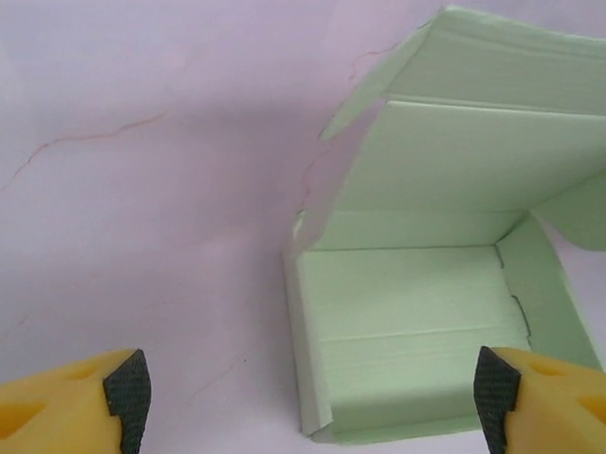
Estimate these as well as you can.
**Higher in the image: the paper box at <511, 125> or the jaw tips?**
The paper box at <511, 125> is higher in the image.

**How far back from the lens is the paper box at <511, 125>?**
16.8 cm, roughly.

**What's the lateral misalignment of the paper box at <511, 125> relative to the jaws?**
Close to 7.5 cm to the right.

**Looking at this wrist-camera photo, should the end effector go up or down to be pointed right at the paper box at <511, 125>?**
Needs to go up.

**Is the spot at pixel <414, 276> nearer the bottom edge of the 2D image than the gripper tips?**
No.

